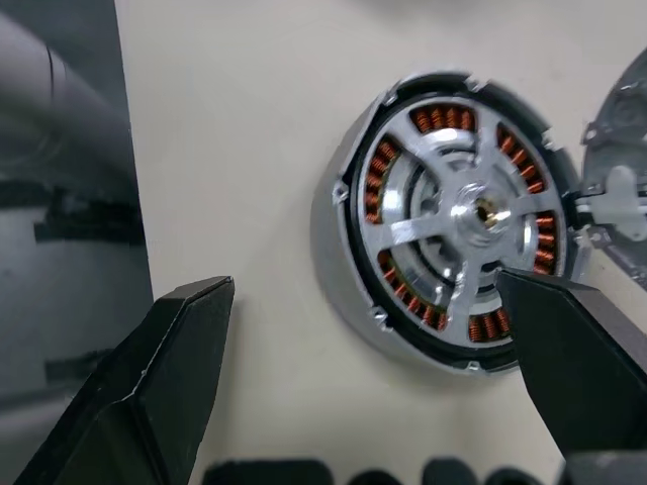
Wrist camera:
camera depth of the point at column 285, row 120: 128 millimeters.
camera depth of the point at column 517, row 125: 129 millimeters.
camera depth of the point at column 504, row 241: 119 millimeters.
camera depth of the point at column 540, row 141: 129 millimeters.
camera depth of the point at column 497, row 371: 111 millimeters.
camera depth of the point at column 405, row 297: 111 millimeters.
